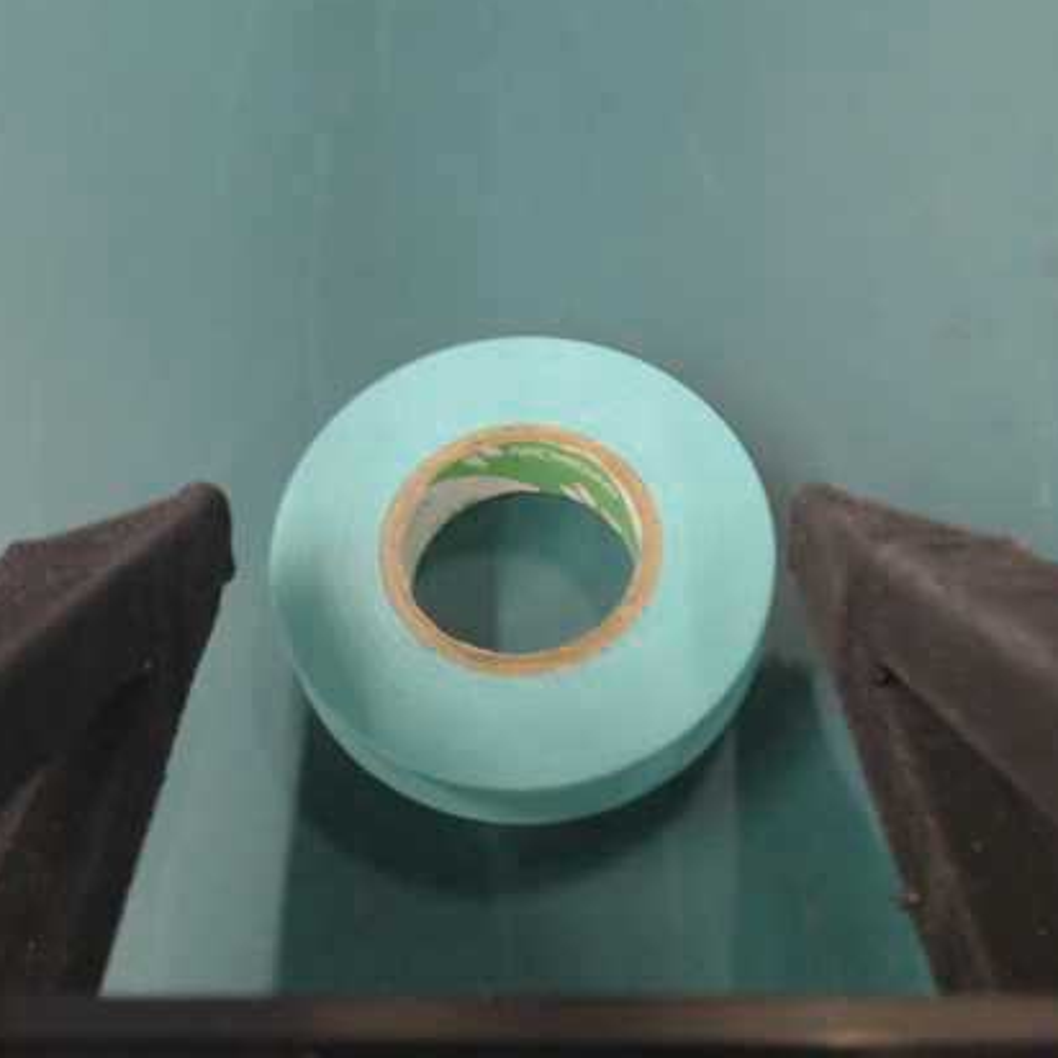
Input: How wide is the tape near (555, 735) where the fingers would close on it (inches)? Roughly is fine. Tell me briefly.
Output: Roughly 2 inches.
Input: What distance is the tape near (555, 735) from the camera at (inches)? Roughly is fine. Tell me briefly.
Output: Estimated at 6 inches.
